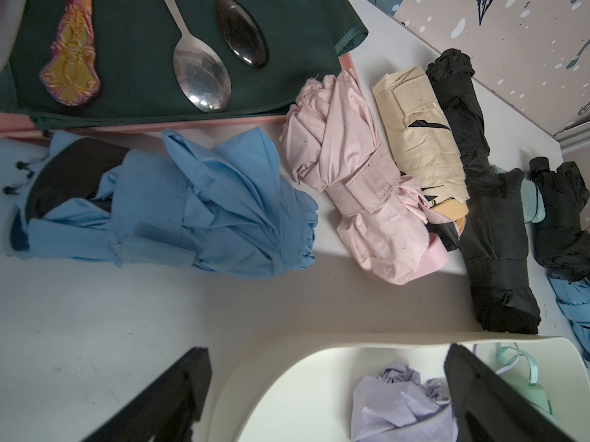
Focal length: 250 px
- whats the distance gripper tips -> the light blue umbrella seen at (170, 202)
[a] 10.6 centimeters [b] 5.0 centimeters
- a
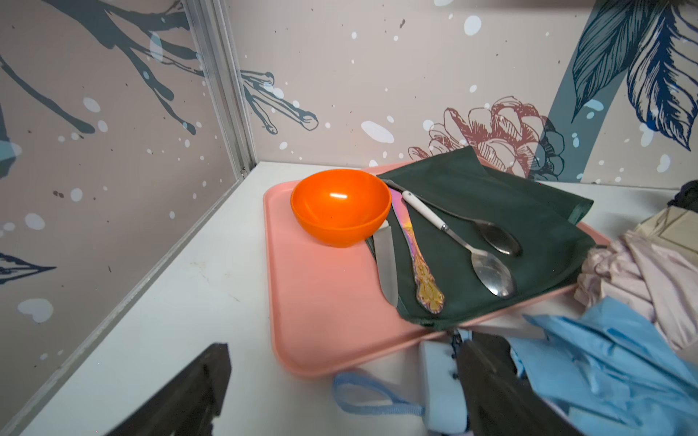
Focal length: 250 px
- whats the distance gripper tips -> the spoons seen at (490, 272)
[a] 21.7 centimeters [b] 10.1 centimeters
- a
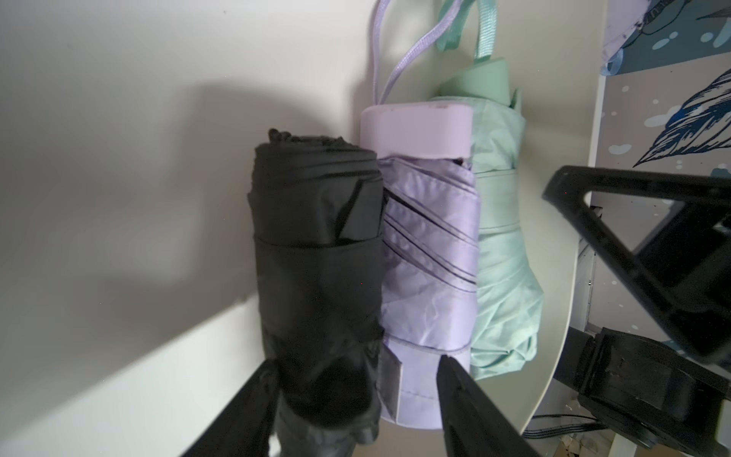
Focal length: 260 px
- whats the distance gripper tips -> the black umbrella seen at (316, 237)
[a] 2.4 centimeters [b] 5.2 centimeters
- b
